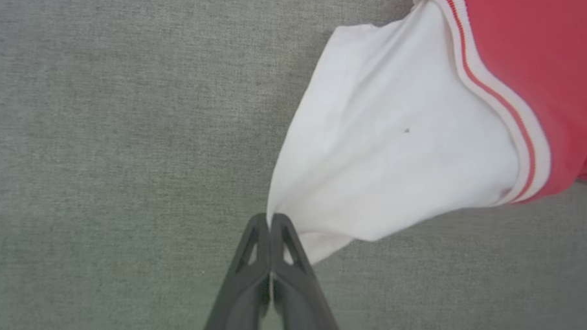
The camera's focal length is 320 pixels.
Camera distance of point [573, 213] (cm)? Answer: approximately 16.7 cm
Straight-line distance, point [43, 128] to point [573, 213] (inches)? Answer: approximately 10.5 in
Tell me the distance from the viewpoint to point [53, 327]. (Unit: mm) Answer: approximately 132 mm
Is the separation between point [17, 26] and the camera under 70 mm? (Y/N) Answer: N
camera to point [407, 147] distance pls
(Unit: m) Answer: approximately 0.142 m
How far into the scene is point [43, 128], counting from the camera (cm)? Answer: approximately 13.8 cm
